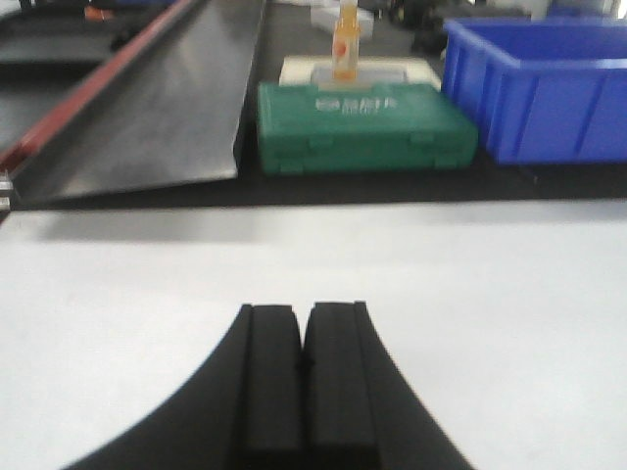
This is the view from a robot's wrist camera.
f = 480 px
depth of the white table located at (147, 294)
Roughly is fine. Don't use digits.
Five hundred seventy-three millimetres.
Give the depth of the point at (431, 146) relative to the camera. Roughly is fine. Don't use digits.
Seven hundred forty-seven millimetres.
How far is the white table located at (147, 294) to the point at (481, 370)? Roughly is fine. Don't use digits.
Three hundred seventy-seven millimetres.
Is the point at (460, 120) in excess of 400 millimetres from the lens?
Yes.
